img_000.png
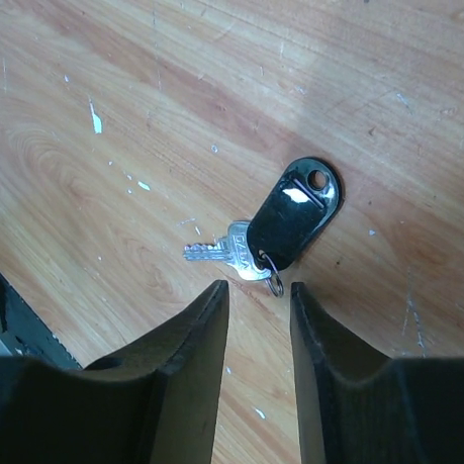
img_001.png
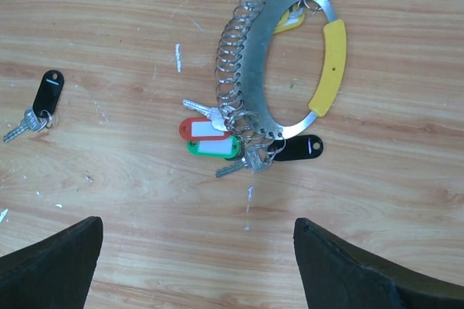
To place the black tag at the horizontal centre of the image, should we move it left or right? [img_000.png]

left

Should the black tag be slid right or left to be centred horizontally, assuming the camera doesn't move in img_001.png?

right

